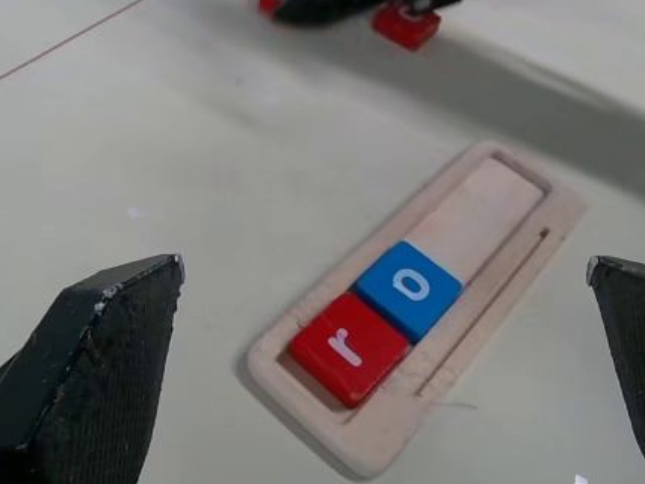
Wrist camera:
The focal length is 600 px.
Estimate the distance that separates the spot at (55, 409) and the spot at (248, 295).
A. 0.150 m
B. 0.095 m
A. 0.150 m
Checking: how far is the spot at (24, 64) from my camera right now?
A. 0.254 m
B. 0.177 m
A. 0.254 m
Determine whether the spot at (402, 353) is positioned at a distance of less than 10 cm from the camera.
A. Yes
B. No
B. No
